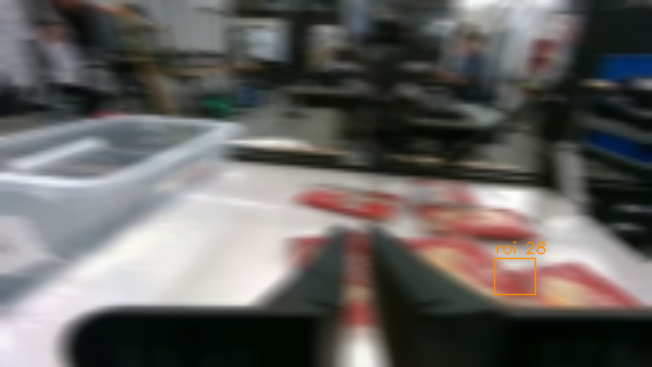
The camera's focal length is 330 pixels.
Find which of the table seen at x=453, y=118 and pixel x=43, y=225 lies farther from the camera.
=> table seen at x=453, y=118
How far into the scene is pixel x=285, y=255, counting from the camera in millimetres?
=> 432
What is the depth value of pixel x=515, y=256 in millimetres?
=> 443
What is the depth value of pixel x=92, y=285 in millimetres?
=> 279
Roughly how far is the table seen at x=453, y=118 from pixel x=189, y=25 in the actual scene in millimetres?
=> 5201
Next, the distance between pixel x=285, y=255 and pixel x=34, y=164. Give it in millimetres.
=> 289
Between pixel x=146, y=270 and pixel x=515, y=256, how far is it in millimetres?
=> 445
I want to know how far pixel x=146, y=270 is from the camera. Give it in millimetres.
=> 305
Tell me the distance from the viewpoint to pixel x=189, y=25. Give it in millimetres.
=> 5023
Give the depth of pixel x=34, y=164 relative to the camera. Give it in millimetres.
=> 337
